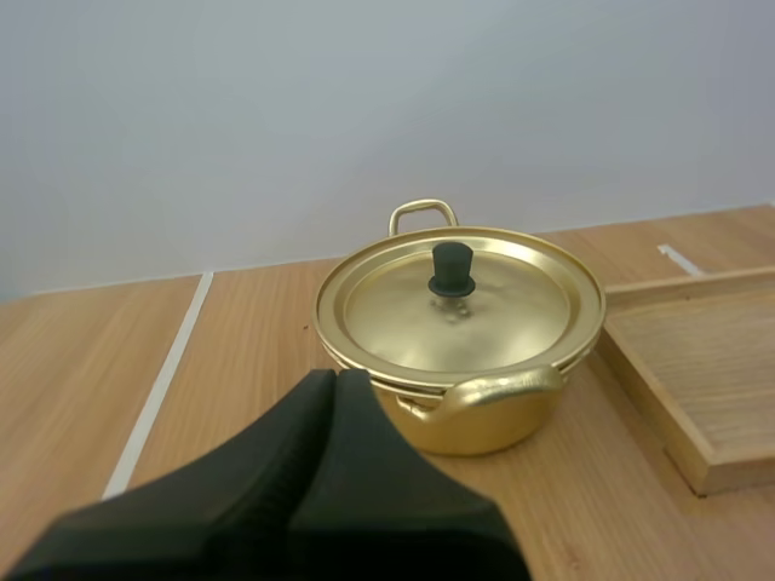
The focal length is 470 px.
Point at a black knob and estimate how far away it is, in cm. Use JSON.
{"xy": [451, 281], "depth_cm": 27.6}
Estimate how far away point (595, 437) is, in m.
0.28
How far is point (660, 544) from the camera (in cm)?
22.1
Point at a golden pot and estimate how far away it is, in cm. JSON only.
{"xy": [469, 321], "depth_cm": 25.8}
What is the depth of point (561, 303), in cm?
26.7
